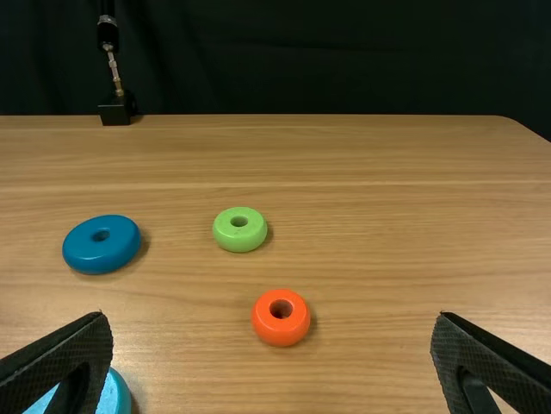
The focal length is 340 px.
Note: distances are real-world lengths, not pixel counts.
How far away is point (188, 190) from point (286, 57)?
39.1 cm

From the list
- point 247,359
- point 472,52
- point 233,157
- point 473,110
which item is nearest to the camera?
point 247,359

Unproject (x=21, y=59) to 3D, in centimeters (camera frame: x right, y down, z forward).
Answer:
(-49.7, -29.8, 66.3)

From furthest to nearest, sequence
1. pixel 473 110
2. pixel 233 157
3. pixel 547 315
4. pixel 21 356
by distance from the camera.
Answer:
1. pixel 473 110
2. pixel 233 157
3. pixel 547 315
4. pixel 21 356

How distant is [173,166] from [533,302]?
1.355 ft

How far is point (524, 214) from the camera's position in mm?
374

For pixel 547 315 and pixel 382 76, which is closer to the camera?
pixel 547 315

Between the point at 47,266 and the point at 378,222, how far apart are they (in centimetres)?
32.6

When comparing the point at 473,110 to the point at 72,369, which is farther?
the point at 473,110

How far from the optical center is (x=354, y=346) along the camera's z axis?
244 millimetres

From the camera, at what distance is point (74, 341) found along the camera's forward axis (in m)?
0.08

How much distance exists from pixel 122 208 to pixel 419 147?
422 mm

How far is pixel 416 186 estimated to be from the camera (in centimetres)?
41.6

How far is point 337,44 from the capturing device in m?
0.63

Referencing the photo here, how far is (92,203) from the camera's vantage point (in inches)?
15.04

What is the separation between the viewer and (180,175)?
0.43 meters

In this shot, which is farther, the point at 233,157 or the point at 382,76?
the point at 382,76

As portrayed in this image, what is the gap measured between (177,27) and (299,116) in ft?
0.97

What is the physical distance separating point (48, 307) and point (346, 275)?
0.25 m

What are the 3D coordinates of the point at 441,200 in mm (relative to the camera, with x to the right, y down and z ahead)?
(202, -9, 392)

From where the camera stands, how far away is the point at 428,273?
0.30 metres

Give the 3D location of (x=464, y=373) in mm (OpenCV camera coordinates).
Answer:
(47, 40, 80)

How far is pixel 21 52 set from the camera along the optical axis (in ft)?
2.15
